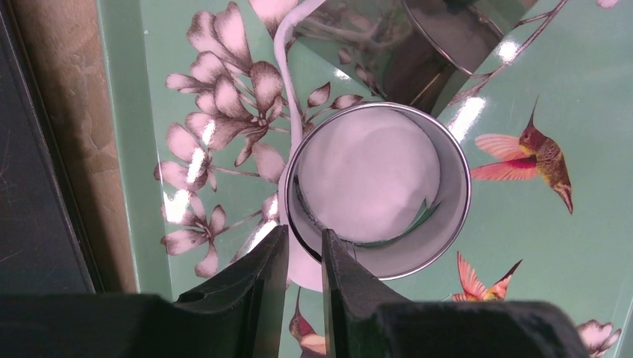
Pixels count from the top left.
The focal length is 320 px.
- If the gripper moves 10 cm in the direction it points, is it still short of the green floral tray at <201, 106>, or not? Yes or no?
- No.
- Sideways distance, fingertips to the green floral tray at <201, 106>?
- 5.6 cm left.
